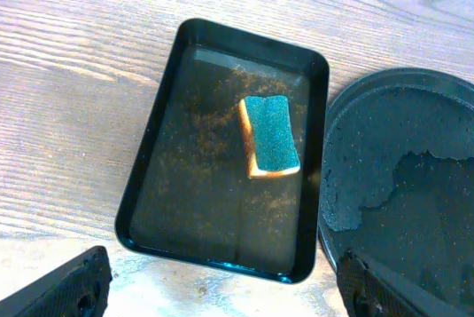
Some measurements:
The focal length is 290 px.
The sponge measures 5.3 cm across.
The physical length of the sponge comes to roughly 9.1 cm.
